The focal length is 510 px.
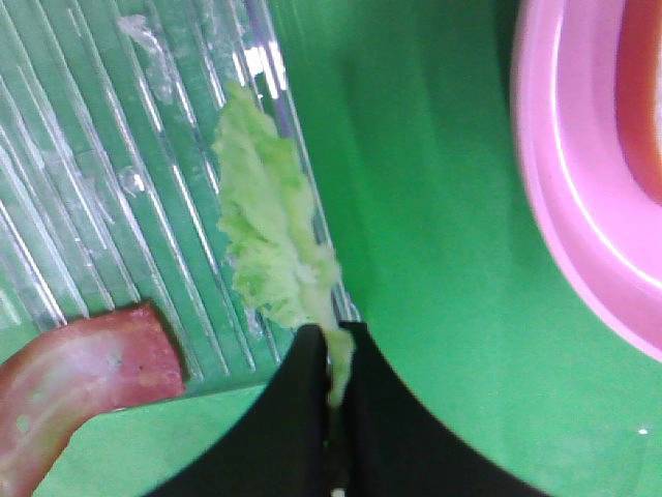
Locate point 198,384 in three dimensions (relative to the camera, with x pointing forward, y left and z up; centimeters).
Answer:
(20.9, 5.3, -6.5)

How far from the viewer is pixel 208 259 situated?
0.18 meters

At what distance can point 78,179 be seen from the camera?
6.89 inches

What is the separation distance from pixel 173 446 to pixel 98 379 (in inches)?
1.86

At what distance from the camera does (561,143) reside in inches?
5.84

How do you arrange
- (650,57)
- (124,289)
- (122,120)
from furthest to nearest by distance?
(124,289)
(122,120)
(650,57)

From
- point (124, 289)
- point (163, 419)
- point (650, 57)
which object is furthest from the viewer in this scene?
point (163, 419)

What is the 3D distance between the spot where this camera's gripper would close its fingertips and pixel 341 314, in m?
0.07

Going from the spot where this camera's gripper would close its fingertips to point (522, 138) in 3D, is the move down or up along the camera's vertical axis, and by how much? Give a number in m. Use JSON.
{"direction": "up", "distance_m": 0.054}

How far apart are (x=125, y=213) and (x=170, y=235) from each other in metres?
0.02

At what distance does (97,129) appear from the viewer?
0.551 ft

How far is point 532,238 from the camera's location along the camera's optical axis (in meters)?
0.18

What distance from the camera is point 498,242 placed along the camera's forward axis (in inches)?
7.14

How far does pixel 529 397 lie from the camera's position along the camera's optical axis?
20.9 centimetres

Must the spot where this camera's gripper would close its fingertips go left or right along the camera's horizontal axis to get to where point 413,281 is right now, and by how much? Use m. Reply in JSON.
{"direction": "right", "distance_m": 0.031}

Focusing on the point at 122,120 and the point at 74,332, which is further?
the point at 74,332

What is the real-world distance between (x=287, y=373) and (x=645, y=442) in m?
0.20

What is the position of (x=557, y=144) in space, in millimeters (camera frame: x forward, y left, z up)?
(147, -65, 23)

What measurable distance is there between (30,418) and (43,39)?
0.433 ft

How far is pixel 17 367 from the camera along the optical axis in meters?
0.19

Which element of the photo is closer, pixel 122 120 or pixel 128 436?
pixel 122 120

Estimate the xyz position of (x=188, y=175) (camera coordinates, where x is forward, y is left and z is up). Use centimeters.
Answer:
(17.3, 4.7, 1.7)

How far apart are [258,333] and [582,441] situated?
0.14 m

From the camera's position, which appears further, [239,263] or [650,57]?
[239,263]

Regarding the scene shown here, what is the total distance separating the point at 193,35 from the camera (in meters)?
0.15

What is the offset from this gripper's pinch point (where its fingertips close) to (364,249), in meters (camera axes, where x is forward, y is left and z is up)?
(0.063, -0.013, 0.023)

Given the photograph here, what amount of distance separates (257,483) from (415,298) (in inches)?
5.37
